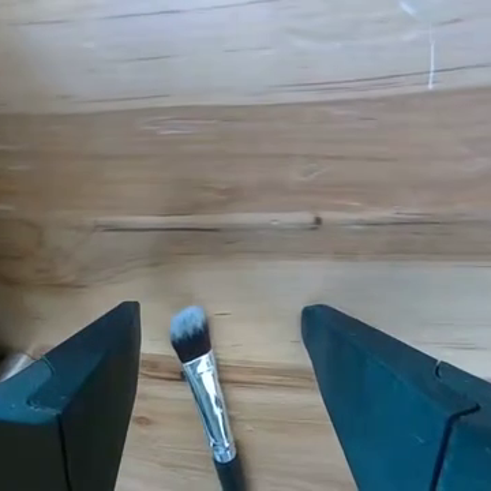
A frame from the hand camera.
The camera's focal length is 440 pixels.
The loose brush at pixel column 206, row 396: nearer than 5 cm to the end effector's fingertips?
Yes.
